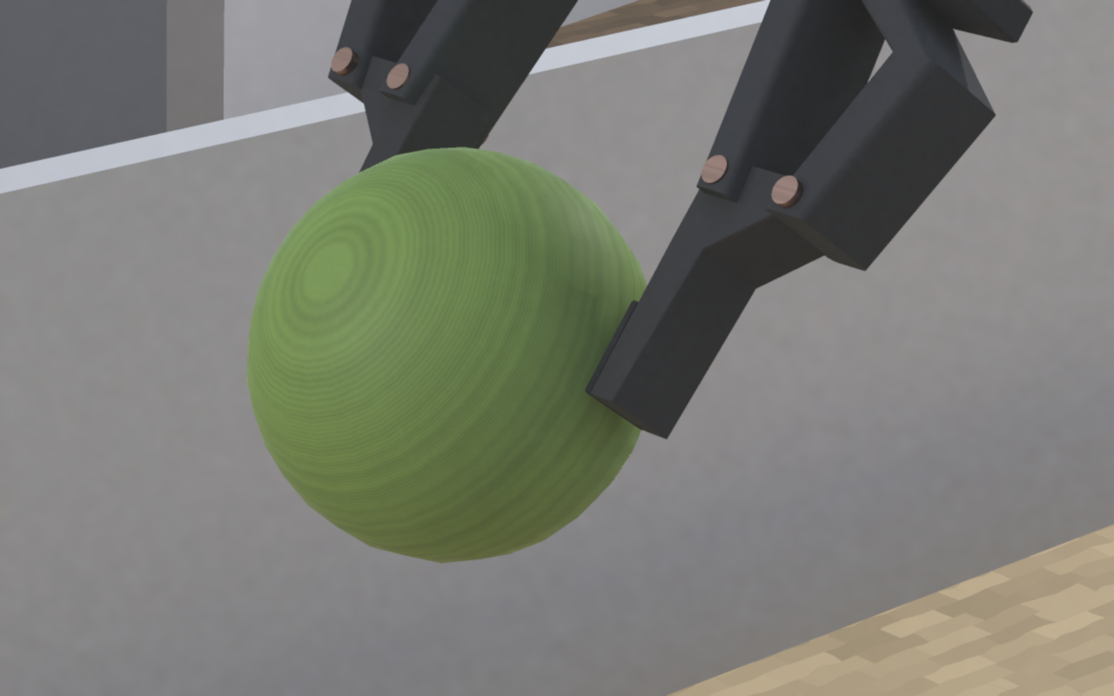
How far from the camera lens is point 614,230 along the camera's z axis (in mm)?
573

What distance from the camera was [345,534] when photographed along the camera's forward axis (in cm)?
130.7

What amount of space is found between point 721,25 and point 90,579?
31.8 centimetres

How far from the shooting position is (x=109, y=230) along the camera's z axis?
1.196m

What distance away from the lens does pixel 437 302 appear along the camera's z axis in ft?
1.805

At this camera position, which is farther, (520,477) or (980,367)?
(980,367)

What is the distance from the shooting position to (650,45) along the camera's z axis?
1346 millimetres

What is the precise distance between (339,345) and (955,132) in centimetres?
9.4

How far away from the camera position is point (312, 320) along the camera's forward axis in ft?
1.833

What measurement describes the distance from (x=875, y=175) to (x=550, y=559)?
848mm

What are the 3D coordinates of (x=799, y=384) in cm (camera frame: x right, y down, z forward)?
(9.2, 1.4, 145.4)

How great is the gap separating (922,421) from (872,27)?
0.953 m

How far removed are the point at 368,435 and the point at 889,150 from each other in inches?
3.38

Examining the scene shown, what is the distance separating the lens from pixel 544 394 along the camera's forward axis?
1.813 ft

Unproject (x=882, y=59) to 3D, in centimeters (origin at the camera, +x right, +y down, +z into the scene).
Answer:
(12.2, -10.8, 143.4)

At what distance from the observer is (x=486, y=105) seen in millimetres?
617

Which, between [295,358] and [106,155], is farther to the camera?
[106,155]

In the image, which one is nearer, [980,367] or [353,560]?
[353,560]

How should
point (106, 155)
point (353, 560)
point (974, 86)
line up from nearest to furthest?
point (974, 86)
point (106, 155)
point (353, 560)

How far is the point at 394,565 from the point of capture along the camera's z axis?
4.357ft

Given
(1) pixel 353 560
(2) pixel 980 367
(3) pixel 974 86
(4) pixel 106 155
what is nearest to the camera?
(3) pixel 974 86

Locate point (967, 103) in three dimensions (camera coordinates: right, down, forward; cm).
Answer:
(5.9, -3.5, 54.5)

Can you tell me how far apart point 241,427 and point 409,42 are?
2.105 feet
